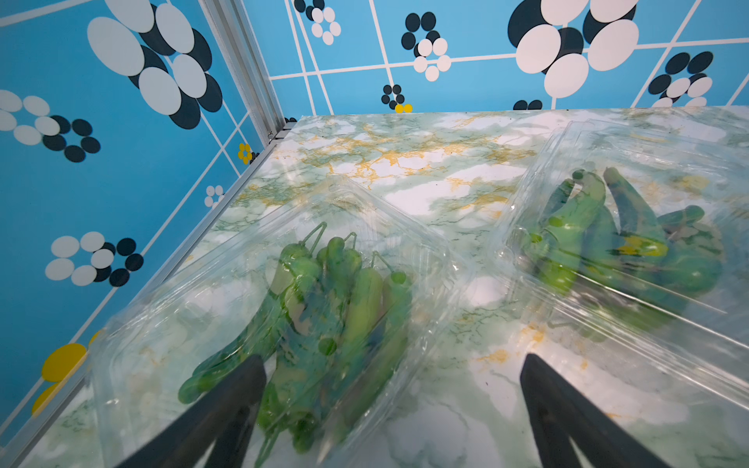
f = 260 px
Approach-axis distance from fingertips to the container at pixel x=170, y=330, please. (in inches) For the fingertips to be even with the container at pixel x=170, y=330, the arm must advance 3.3 in.
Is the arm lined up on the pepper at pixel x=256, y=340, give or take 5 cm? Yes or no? No
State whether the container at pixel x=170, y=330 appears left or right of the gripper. To center on the container at pixel x=170, y=330, the arm must translate left.
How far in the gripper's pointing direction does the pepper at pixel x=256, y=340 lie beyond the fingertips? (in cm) The approach-axis offset between the TCP and the pepper at pixel x=256, y=340 is 5.1 cm.
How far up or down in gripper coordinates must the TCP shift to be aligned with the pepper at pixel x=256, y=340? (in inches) The gripper's vertical error to the pepper at pixel x=256, y=340, expressed in its own frame, is 1.9 in down.
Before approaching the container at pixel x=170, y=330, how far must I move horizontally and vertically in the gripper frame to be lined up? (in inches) To line the gripper up with the container at pixel x=170, y=330 in its own frame, it should move 6.7 in to the left and 3.0 in down.
